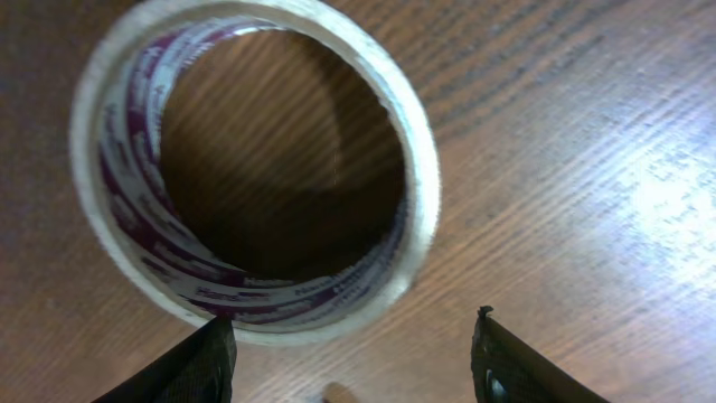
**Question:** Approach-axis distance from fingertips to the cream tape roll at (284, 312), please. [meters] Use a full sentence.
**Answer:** In the gripper's forward direction, the gap from the tips to the cream tape roll at (284, 312) measures 0.011 m.

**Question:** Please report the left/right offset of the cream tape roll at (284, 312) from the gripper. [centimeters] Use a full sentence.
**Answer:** The lateral offset of the cream tape roll at (284, 312) from the gripper fingertips is 2.0 cm to the left.

